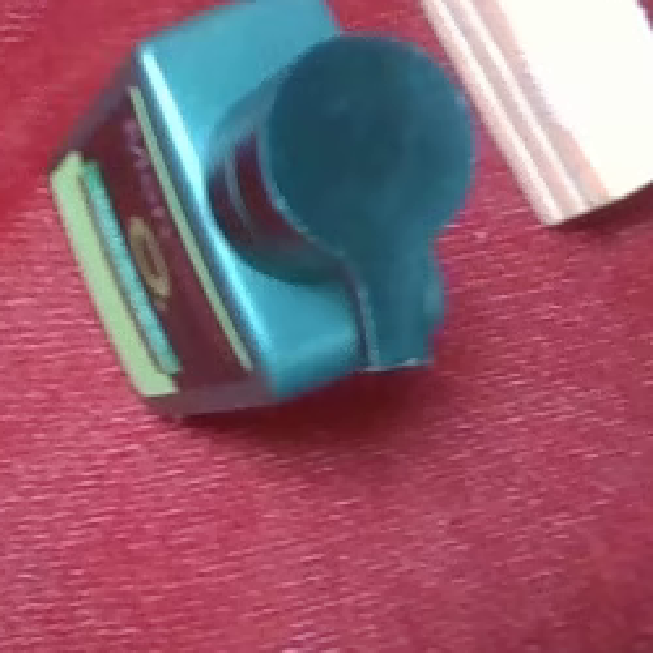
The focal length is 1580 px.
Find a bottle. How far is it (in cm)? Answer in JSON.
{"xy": [259, 184], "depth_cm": 21.9}
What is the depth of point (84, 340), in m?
0.345
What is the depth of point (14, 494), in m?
0.339
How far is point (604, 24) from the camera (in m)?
0.339
